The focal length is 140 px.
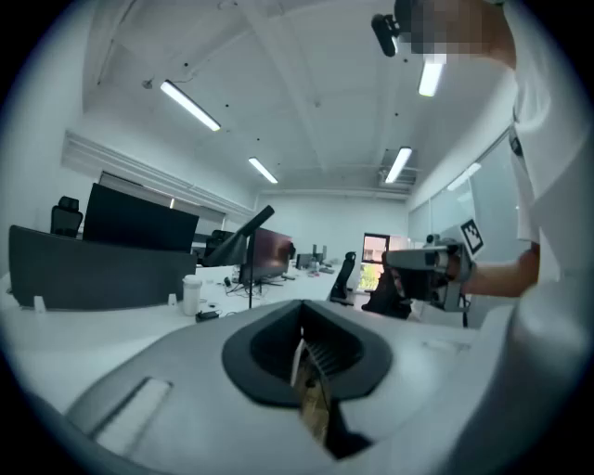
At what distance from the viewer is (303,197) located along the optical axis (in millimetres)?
4553

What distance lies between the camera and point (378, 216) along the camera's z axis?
12.481ft

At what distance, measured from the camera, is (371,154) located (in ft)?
10.050

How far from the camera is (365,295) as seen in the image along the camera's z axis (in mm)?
3666

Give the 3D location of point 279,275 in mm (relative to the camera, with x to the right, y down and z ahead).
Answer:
(-215, 465, 1581)

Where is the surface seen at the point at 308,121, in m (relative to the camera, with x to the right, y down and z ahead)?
(0.195, -2.173, 2.262)

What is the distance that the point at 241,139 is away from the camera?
2.922 meters

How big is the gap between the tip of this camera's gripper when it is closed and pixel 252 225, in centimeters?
43.2

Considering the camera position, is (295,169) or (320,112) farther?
(295,169)

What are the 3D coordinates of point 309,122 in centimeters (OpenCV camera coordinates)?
(21.3, -216.5, 227.9)

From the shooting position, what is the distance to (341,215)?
13.490 ft

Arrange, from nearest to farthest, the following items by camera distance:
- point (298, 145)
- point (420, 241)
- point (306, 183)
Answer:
point (420, 241) → point (298, 145) → point (306, 183)

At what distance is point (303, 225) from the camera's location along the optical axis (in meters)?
4.388

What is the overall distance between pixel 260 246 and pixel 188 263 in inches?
18.53

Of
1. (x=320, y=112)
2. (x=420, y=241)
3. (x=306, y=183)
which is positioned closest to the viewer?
(x=320, y=112)

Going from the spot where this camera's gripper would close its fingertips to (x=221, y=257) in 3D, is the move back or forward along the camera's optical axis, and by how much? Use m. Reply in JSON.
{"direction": "forward", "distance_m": 0.301}

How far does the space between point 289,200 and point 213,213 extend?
2.499m

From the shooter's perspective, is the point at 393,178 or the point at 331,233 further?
the point at 331,233

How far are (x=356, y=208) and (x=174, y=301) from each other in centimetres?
436.2

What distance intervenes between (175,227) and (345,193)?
13.339ft

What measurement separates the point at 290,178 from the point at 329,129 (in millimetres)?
2334

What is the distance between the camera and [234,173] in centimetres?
410.5

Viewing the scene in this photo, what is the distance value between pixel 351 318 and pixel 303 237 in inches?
167.59

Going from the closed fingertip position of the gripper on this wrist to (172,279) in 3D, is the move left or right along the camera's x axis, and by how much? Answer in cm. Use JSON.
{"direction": "left", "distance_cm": 59.9}

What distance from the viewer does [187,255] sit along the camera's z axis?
0.585 meters

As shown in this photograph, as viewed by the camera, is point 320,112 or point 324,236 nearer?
point 320,112

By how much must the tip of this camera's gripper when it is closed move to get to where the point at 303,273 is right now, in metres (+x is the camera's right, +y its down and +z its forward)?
(0.072, 0.500, 1.873)
